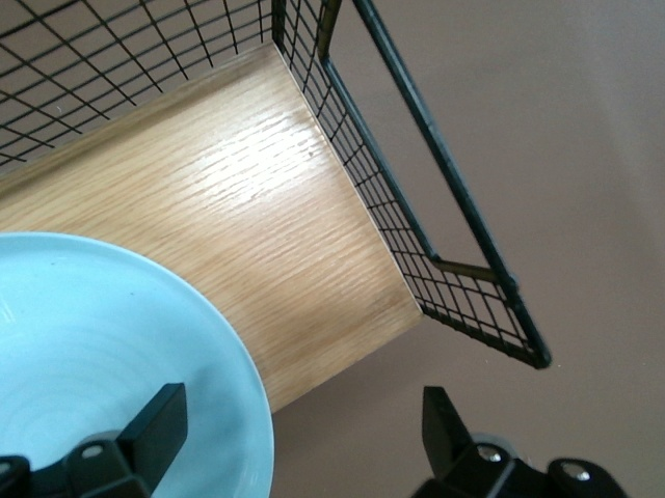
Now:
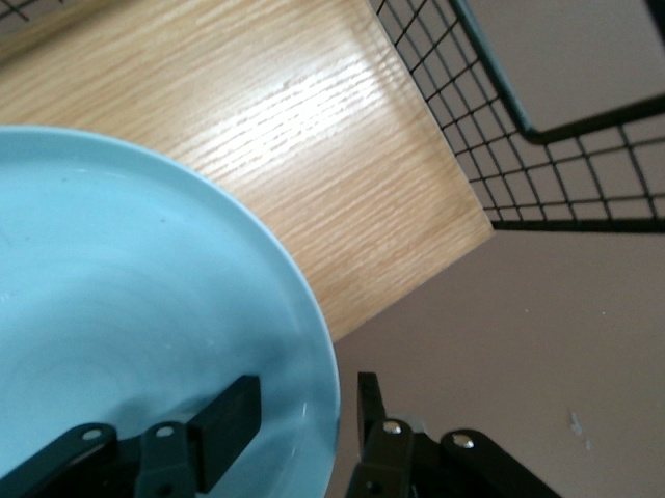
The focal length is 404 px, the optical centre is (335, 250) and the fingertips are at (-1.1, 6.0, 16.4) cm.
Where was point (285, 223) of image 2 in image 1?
[248, 308]
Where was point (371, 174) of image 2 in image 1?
[320, 269]
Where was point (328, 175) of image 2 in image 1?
[285, 270]
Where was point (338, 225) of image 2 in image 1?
[291, 310]
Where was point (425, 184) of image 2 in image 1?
[366, 277]
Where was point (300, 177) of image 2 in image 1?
[261, 271]
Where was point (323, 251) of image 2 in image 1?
[279, 331]
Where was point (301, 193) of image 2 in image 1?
[262, 284]
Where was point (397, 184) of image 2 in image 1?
[342, 277]
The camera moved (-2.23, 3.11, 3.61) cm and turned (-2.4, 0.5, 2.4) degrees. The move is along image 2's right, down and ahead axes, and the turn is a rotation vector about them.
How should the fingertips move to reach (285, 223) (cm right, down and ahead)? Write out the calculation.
Match in image 1: (248, 308)
Lens distortion: small
With the camera's turn undone = (248, 308) rotated by (2.4, -0.5, -2.4) degrees = (247, 295)
Parallax in y = 295 − 223 = 72 px
Pixels from centre = 295 − 250 = 45 px
Depth = (focal length × move down − pixels from centre × move ahead) ÷ parallax = (404 × 3.11 − 45 × 3.61) ÷ 72 = (1256.44 − 162.45) ÷ 72 = 1093.99 ÷ 72 = 15.2 cm
Right of the camera = (x − centre x) × depth ÷ focal length = (285 − 335) × 15.2 ÷ 404 = -1.9 cm
Down from the camera = (y − centre y) × depth ÷ focal length = (223 − 250) × 15.2 ÷ 404 = -1.0 cm
Offset = (right, down, depth) − fingertips = (-1.9, -1.0, 15.2) − (-1.1, 6.0, 16.4) = (-0.8, -7.0, -1.2) cm
Between the fingers? no
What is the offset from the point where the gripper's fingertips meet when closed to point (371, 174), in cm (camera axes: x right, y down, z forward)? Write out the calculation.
Match in image 1: (320, 269)
Lens distortion: small
With the camera's turn undone = (320, 269) rotated by (2.4, -0.5, -2.4) degrees = (317, 253)
Parallax in y = 253 − 174 = 79 px
Pixels from centre = 253 − 250 = 3 px
Depth = (focal length × move down − pixels from centre × move ahead) ÷ parallax = (404 × 3.11 − 3 × 3.61) ÷ 79 = (1256.44 − 10.83) ÷ 79 = 1245.61 ÷ 79 = 15.8 cm
Right of the camera = (x − centre x) × depth ÷ focal length = (371 − 335) × 15.8 ÷ 404 = 1.4 cm
Down from the camera = (y − centre y) × depth ÷ focal length = (174 − 250) × 15.8 ÷ 404 = -3.0 cm
Offset = (right, down, depth) − fingertips = (1.4, -3.0, 15.8) − (-1.1, 6.0, 16.4) = (2.5, -9.0, -0.6) cm
Between the fingers? no
